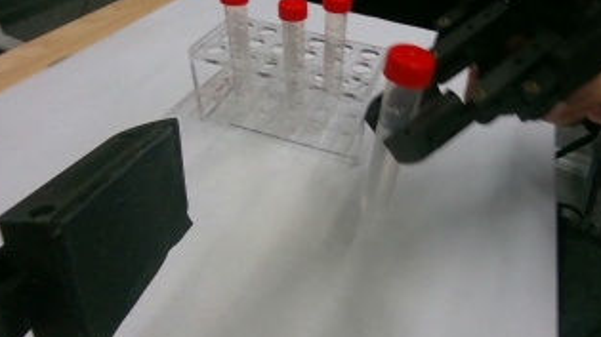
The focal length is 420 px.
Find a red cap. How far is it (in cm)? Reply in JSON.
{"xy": [411, 59], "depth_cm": 17.3}
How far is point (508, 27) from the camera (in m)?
0.212
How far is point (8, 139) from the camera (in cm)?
34.2
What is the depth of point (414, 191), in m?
0.333
